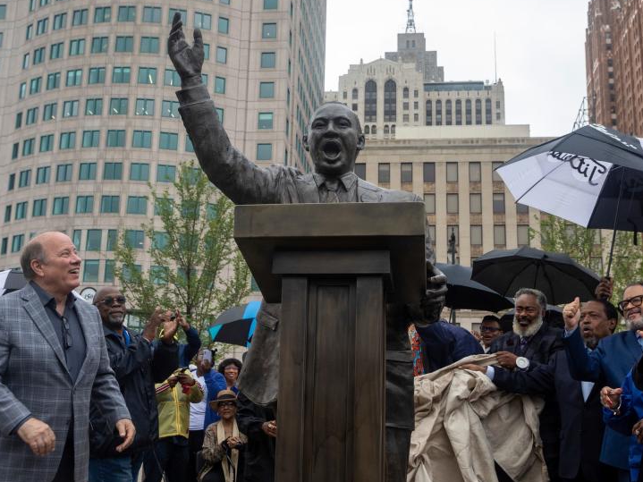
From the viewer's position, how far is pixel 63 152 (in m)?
59.0

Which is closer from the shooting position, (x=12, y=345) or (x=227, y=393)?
(x=12, y=345)

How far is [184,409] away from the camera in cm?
849

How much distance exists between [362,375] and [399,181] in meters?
66.8

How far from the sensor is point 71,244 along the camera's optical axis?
4.27 meters

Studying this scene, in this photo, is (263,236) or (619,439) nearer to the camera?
(263,236)

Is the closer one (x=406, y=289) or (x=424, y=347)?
(x=406, y=289)

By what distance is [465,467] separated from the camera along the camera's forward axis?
5.80 metres

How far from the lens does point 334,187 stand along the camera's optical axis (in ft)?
12.1

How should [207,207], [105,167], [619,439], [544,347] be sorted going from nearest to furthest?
1. [619,439]
2. [544,347]
3. [207,207]
4. [105,167]

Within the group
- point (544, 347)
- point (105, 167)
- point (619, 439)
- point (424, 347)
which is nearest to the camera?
point (619, 439)

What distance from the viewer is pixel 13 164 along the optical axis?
61572 millimetres

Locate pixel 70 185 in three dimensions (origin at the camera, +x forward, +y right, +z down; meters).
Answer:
(57.99, -19.86, -4.38)

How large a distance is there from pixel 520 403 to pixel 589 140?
7.97 feet

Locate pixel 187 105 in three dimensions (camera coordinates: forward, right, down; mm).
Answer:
(3149, -579, -588)

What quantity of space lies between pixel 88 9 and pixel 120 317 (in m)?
62.2

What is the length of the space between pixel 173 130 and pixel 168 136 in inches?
27.5

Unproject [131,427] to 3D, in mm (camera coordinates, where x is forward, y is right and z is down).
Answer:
(4014, -1050, 1033)

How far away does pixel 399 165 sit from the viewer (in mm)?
68317

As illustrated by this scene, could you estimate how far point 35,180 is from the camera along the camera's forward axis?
5959 cm

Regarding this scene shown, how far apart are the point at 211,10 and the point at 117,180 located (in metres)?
17.3

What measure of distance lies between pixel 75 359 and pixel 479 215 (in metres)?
66.1

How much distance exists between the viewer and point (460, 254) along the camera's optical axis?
66085 mm
